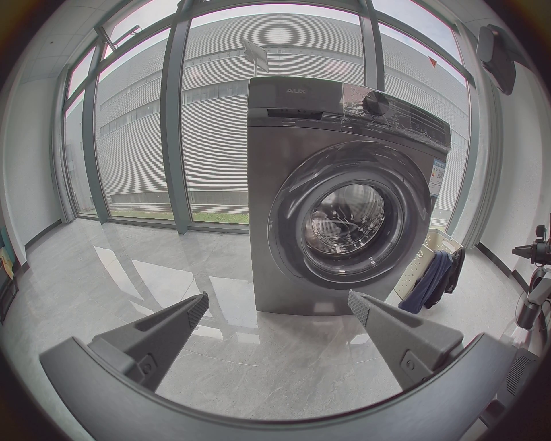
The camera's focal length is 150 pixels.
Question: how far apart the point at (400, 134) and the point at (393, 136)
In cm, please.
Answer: Approx. 2.2 cm

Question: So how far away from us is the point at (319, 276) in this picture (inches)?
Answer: Approx. 18.7 in

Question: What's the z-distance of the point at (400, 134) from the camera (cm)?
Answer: Approx. 26.0 cm

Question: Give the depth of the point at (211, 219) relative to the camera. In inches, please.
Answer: Approx. 51.1 in

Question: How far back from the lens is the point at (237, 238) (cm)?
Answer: Approx. 118.7 cm

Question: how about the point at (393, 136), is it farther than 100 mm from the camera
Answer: Yes

